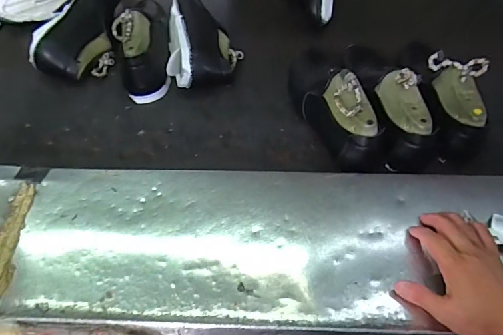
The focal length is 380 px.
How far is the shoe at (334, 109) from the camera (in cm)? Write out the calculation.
Edge pixels: (295, 58), (378, 164)
Actual span across the line of sight ~ 21.8 cm
Span in the image = sqrt((378 - 295)**2 + (164 - 58)**2) = 135 px
Distance = focal length * actual span / span in the image = 380 * 21.8 / 135 = 61.4 cm
